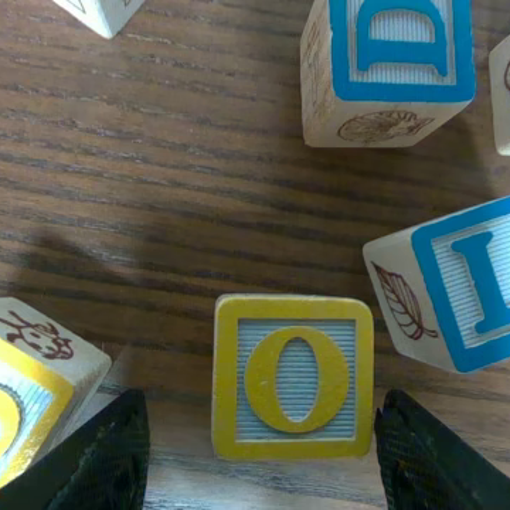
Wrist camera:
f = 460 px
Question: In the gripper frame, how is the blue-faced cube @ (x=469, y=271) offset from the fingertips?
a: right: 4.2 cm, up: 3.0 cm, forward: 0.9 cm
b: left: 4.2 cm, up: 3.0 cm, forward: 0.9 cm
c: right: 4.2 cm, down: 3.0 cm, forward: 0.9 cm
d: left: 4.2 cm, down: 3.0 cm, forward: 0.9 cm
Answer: a

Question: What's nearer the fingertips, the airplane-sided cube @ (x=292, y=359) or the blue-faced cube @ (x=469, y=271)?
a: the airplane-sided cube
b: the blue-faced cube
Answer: a

